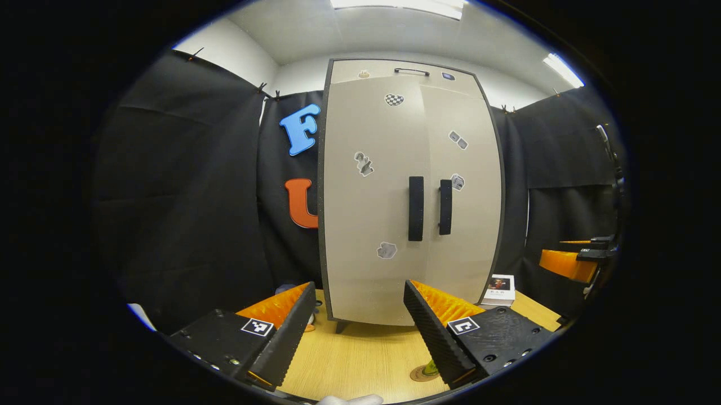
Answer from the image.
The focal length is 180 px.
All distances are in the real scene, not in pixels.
The spot at pixel 506,144 lies at a distance from the spot at pixel 412,158 of about 891 mm.
Comparing the spot at pixel 490,224 and the spot at pixel 269,127, the more distant object is the spot at pixel 269,127.
The z-distance from the camera to the spot at pixel 272,190 is 998 mm.
In camera coordinates, the spot at pixel 412,158 has a depth of 354 mm.
Checking the spot at pixel 506,144 against the spot at pixel 328,189, the one with less depth is the spot at pixel 328,189.
The distance between the lens and the spot at pixel 305,256 is 1032 mm.
A string stretched from the spot at pixel 328,189 to the spot at pixel 305,256 would measure 777 mm.
